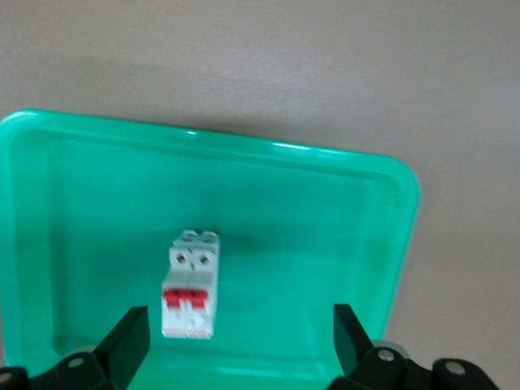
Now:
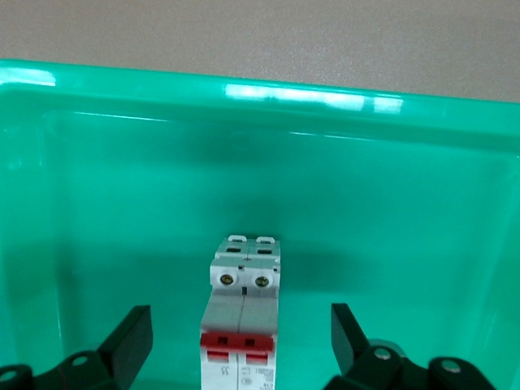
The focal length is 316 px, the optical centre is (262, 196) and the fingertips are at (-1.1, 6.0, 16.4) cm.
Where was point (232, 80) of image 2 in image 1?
[189, 129]
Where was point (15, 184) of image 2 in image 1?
[25, 189]
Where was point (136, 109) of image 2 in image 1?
[119, 143]
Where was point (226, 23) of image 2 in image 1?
[184, 89]
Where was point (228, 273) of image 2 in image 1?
[182, 254]
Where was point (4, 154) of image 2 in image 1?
[19, 170]
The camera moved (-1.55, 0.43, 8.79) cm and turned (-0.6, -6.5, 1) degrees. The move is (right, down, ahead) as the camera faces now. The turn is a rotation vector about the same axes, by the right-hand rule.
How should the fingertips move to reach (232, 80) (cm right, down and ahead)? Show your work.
Match in image 1: (189, 129)
Lens distortion: small
With the camera's turn undone = (189, 129) rotated by (0.6, 6.5, -1) degrees = (225, 128)
Parallax in y = 128 - 80 = 48 px
Pixels from centre = 128 - 196 = -68 px
Depth = (focal length × move down - pixels from centre × move ahead) / parallax = (316 × 0.43 - (-68) × 8.79) / 48 = (135.88 - (-597.72)) / 48 = 733.6 / 48 = 15.3 cm
Right of the camera = (x - centre x) × depth / focal length = (232 - 262) × 15.3 / 316 = -1.5 cm
Down from the camera = (y - centre y) × depth / focal length = (80 - 196) × 15.3 / 316 = -5.6 cm
From the fingertips = (right, down, depth) - fingertips = (-1.5, -5.6, 15.3) - (-1.1, 6.0, 16.4) = (-0.4, -11.6, -1.1) cm
If I closed now, would that point be between the fingertips? no
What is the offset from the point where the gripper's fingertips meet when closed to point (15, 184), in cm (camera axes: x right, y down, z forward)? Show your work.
Match in image 1: (25, 189)
Lens distortion: small
With the camera's turn undone = (25, 189) rotated by (0.6, 6.5, -1) degrees = (77, 190)
Parallax in x = 77 - 15 = 62 px
Pixels from centre = 77 - 262 = -185 px
Depth = (focal length × move right - pixels from centre × move ahead) / parallax = (316 × (-1.55) - (-185) × 8.79) / 62 = (-489.8 - (-1626.15)) / 62 = 1136.35 / 62 = 18.3 cm
Right of the camera ≈ -14.5 cm
Down from the camera ≈ -0.7 cm
From the fingertips = (right, down, depth) - fingertips = (-14.5, -0.7, 18.3) - (-1.1, 6.0, 16.4) = (-13.4, -6.7, 1.9) cm
If I closed now, would that point be between the fingertips? no
